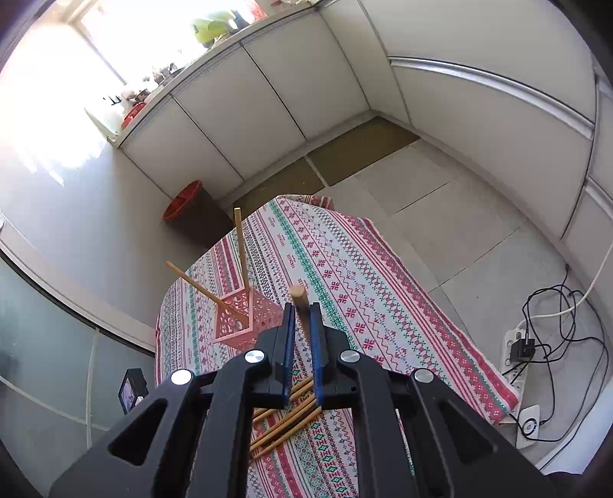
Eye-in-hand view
the surface at (x=375, y=94) z distance from camera: 93 cm
range to the surface at (x=396, y=117): 91 cm
the surface at (x=406, y=248) z-depth: 66 cm
distant one of the surface at (x=414, y=309), the surface at (x=338, y=96): the surface at (x=338, y=96)
